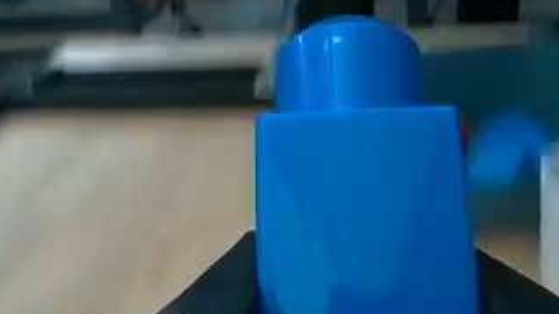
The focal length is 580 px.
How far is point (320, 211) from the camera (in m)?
0.086
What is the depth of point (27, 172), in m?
0.507
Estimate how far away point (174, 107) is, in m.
0.573
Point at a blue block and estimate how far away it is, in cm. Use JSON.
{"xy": [361, 215], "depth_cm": 8.5}
